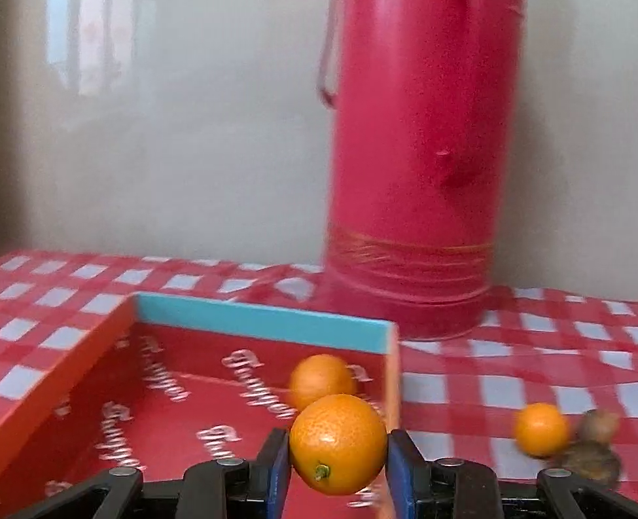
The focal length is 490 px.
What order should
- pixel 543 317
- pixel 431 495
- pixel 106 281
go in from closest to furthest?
1. pixel 431 495
2. pixel 543 317
3. pixel 106 281

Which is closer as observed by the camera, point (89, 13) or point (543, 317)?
point (543, 317)

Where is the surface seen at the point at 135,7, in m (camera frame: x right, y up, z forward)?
(-0.205, 0.288, 0.470)

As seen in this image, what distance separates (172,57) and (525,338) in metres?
0.452

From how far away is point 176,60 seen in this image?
0.486 meters

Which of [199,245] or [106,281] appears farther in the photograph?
[199,245]

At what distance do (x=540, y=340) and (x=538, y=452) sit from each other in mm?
158

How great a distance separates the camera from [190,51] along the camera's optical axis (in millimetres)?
481

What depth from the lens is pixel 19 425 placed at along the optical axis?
0.615 ft

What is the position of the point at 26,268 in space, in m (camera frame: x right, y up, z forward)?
(-0.329, 0.000, 0.481)

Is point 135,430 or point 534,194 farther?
point 534,194

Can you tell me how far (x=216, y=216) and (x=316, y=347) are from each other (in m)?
0.290

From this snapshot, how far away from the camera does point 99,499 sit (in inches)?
3.19

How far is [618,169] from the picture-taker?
1.484 ft

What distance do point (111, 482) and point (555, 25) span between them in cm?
52.2

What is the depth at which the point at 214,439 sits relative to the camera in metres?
0.260

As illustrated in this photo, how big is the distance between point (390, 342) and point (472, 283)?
0.145 meters

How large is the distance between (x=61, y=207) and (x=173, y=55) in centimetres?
24.0

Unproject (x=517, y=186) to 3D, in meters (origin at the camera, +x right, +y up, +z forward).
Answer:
(0.206, 0.081, 0.478)

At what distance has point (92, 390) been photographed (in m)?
0.251

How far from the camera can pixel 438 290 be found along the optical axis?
1.198 feet

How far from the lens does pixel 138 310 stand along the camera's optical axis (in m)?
0.303

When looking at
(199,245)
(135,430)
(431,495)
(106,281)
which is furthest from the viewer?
(199,245)
